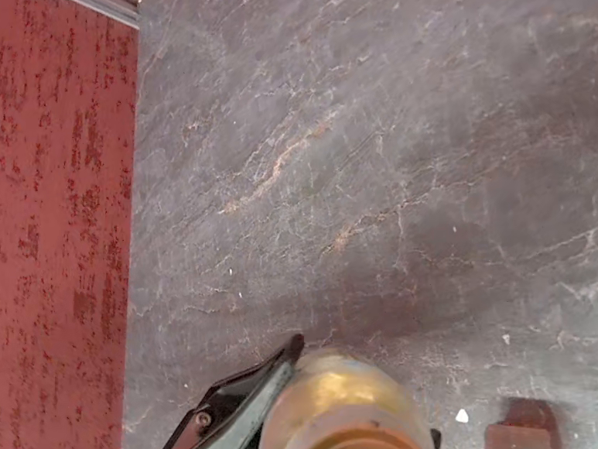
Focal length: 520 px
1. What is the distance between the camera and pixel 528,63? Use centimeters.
Roughly 34.8 cm from the viewpoint.
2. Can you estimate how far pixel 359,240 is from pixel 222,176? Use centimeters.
That's roughly 21.4 cm.
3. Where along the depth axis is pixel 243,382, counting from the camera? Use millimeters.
Roughly 202 mm.
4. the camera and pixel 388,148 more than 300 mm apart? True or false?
True.
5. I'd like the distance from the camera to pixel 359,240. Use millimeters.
I'd say 431 mm.
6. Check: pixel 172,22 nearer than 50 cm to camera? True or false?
False.
